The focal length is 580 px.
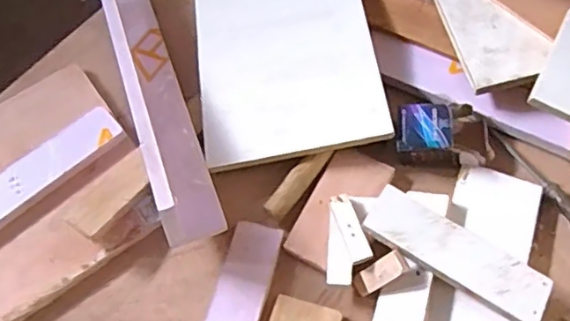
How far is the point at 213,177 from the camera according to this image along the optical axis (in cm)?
78.0

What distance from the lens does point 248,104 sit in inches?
31.96

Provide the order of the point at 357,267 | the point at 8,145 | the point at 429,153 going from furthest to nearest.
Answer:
1. the point at 8,145
2. the point at 429,153
3. the point at 357,267

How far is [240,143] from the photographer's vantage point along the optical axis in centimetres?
78.6

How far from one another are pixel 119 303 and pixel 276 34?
421 mm

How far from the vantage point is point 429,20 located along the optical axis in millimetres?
868

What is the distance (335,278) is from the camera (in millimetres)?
687

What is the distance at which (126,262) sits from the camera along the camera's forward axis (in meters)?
0.760

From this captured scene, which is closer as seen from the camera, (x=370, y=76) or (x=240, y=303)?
(x=240, y=303)

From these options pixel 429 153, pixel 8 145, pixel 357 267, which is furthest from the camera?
pixel 8 145

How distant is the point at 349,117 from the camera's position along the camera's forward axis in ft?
2.536

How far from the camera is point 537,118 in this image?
2.564 feet

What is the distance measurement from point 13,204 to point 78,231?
10.7 cm

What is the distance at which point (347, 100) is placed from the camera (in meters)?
0.784

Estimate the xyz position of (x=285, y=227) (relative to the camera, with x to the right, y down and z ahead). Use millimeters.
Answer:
(0, 82, 744)

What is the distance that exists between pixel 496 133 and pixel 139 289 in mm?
519

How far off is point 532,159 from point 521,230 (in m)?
0.114

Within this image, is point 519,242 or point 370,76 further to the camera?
point 370,76

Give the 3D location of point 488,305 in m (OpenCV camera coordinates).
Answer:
(0.230, 0.163, 0.672)

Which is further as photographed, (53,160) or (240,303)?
(53,160)

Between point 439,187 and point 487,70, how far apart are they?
0.566 feet

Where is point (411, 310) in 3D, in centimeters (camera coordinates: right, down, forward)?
(14.3, 16.8, 67.0)

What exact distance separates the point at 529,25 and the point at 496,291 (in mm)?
390
